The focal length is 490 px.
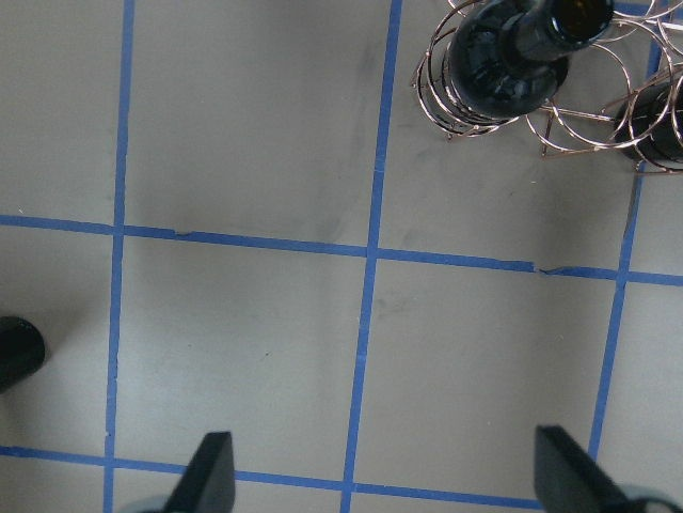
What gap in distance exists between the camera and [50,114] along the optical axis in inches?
18.21

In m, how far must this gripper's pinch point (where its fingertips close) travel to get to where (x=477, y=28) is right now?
0.233

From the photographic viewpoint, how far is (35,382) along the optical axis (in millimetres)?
496

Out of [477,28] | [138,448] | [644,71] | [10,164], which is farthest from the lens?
[138,448]

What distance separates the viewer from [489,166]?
0.457 metres

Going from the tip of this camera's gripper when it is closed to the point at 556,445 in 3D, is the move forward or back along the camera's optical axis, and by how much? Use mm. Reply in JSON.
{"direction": "back", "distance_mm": 28}

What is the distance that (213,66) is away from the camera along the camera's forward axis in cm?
45.3

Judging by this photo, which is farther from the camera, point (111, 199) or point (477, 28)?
point (111, 199)

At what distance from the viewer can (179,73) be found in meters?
0.454

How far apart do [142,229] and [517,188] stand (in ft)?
1.170

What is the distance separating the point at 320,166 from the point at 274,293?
12.9cm

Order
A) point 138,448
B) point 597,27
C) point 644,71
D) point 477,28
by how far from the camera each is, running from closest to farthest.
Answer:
1. point 597,27
2. point 477,28
3. point 644,71
4. point 138,448

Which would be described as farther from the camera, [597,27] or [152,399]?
[152,399]

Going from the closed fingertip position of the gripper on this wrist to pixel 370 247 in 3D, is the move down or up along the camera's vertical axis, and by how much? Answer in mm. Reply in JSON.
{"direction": "up", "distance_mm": 66}

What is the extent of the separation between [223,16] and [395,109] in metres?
0.177

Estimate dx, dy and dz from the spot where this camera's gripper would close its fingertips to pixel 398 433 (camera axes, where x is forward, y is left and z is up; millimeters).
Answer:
(331, -40, -119)

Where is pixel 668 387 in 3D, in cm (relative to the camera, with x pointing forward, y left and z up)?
(47.8, -31.2, -13.0)

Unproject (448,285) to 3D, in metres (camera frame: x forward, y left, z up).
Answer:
(0.472, -0.096, -0.031)

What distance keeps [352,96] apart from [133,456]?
41.9cm

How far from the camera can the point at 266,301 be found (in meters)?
0.479

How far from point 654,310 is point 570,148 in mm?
176

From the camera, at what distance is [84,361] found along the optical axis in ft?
1.613

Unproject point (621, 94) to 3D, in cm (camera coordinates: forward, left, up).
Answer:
(44.5, -24.8, 14.4)

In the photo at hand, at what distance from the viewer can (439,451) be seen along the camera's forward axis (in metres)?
0.492

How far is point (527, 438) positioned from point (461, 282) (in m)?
0.171

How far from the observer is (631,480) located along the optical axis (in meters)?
0.490
